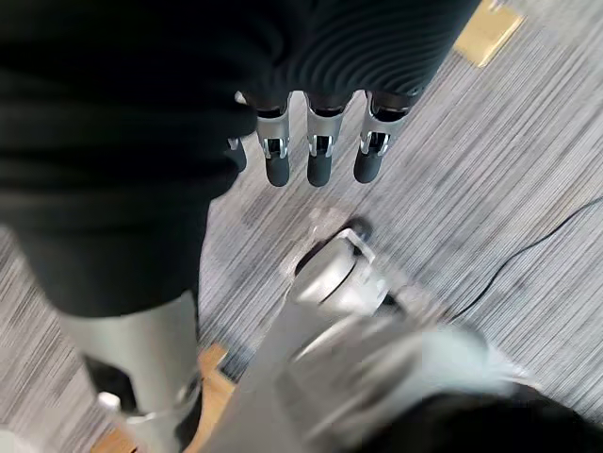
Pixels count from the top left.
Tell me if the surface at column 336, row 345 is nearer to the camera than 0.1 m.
nope
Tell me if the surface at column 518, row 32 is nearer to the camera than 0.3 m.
nope
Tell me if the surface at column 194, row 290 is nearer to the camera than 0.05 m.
nope
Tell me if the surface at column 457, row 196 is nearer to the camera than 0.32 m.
nope
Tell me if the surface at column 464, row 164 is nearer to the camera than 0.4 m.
nope
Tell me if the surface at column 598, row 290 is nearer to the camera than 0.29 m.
nope
